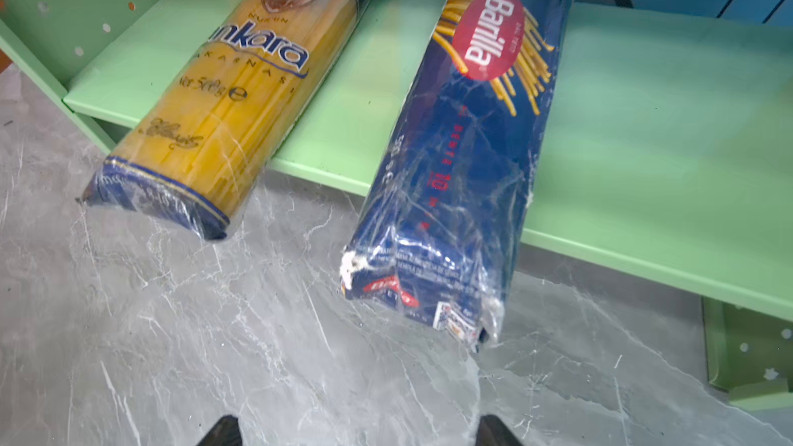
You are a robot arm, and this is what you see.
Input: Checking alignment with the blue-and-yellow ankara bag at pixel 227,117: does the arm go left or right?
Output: left
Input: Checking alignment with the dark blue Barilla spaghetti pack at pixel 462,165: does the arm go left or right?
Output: right
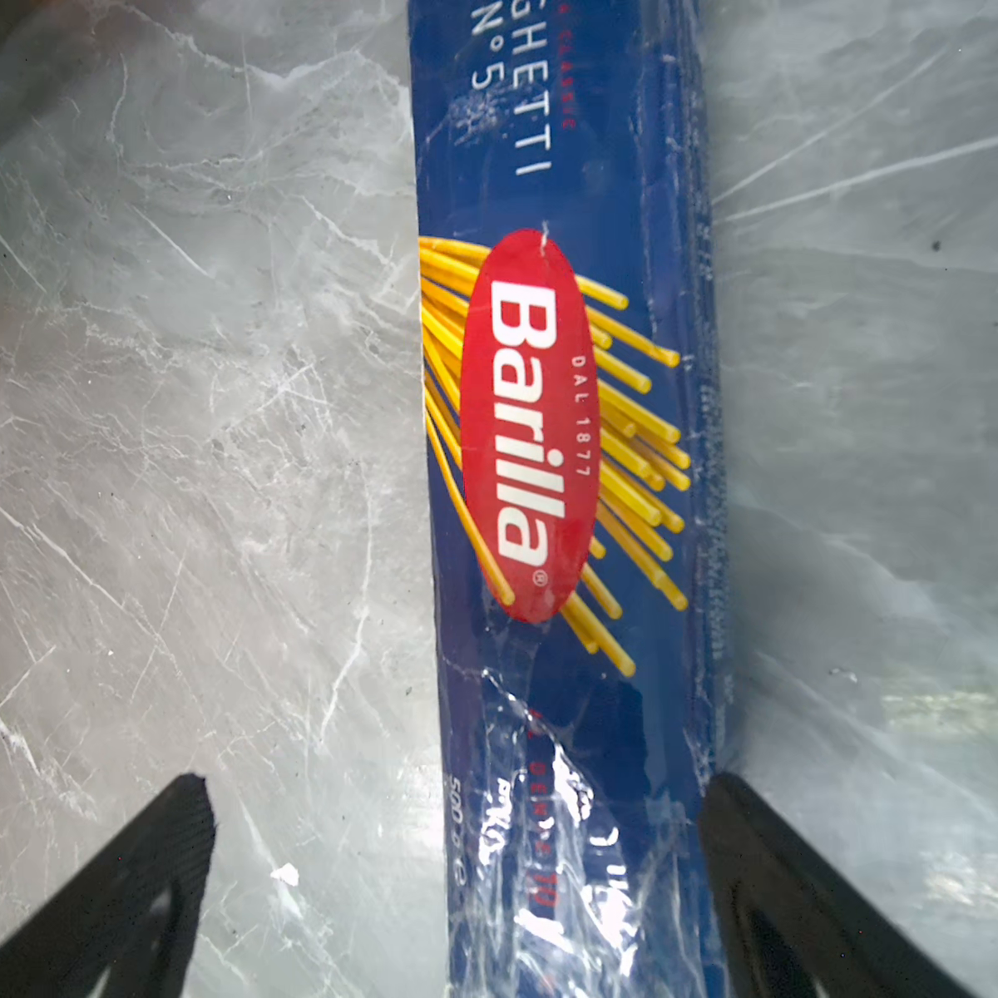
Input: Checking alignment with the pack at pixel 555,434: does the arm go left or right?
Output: right
